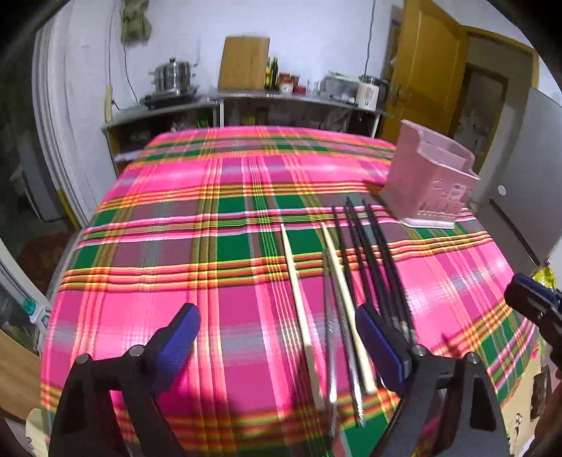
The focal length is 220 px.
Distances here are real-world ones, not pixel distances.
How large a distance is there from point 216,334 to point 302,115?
163.9 centimetres

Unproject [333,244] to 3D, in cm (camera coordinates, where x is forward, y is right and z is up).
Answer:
(24.5, 6.3, 0.2)

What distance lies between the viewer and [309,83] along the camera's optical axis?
4.198 feet

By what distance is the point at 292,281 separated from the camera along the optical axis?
0.661 feet

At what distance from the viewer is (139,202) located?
0.27 m

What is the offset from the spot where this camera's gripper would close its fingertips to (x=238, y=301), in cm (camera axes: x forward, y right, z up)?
(5.5, -3.6, -1.4)

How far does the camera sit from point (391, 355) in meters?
0.07

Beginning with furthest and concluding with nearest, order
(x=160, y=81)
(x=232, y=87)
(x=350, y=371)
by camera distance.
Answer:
1. (x=232, y=87)
2. (x=160, y=81)
3. (x=350, y=371)

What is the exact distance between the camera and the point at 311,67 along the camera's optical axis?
1200 mm

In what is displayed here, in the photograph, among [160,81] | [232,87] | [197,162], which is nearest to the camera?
[197,162]

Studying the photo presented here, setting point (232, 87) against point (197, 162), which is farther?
point (232, 87)

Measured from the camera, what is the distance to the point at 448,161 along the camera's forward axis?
25.4 cm

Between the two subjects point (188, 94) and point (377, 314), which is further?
point (188, 94)

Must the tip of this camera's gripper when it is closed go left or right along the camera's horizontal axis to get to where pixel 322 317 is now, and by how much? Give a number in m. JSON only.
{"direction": "right", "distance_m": 0.039}

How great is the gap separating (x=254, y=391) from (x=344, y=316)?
10.0 cm

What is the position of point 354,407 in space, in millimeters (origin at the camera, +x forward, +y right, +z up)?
(125, 59, -125)

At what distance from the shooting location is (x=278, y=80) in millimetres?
1220

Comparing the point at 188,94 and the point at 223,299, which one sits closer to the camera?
the point at 223,299

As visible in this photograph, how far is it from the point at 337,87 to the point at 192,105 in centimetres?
99.2

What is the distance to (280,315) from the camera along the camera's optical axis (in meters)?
0.18

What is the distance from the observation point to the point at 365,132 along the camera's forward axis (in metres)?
1.39

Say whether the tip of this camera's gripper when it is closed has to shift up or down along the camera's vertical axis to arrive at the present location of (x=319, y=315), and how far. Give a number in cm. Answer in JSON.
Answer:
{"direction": "down", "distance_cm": 2.7}

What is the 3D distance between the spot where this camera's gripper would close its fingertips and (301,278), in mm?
81

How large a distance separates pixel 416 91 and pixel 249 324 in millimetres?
1867

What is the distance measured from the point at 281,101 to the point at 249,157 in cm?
127.1

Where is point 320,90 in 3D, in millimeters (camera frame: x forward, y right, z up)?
(1341, 323, 1205)

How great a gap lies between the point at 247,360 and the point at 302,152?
397 mm
